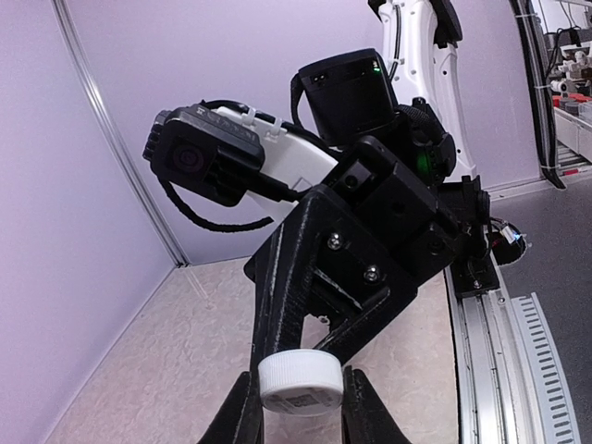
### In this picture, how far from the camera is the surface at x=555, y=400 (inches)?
9.2 inches

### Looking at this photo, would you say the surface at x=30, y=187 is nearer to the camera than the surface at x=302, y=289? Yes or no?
No

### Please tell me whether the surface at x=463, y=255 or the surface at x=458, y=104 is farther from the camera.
The surface at x=463, y=255

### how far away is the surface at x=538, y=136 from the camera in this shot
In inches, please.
21.3 inches

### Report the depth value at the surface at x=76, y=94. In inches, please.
27.6 inches

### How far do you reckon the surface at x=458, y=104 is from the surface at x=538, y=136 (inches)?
12.7 inches

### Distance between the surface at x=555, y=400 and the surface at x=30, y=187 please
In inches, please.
38.3 inches

